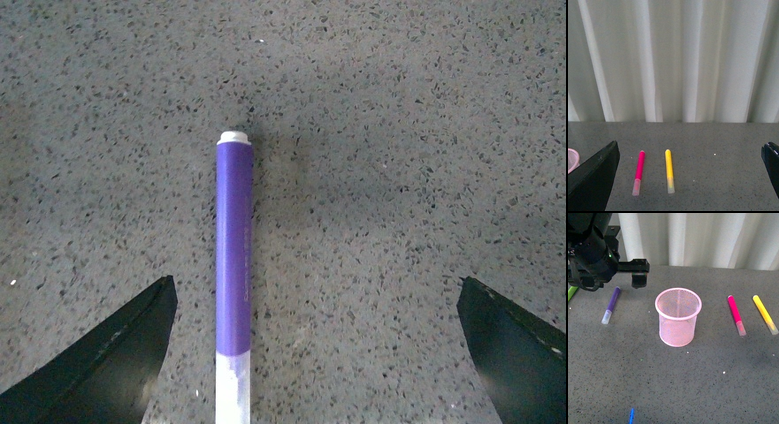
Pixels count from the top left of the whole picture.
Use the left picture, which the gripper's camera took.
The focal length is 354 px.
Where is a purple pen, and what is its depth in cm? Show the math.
Location: (234, 248)
Edge pixels: (216, 277), (249, 277)
Size in pixels = 249 - 216 = 33 px
Actual size ≈ 1.4 cm
Distance from the camera = focal length · actual size / size in pixels = 354 · 1.4 / 33 = 15.0 cm
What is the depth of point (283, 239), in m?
0.16
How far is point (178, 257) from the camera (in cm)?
16.3
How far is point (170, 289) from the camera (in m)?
0.10
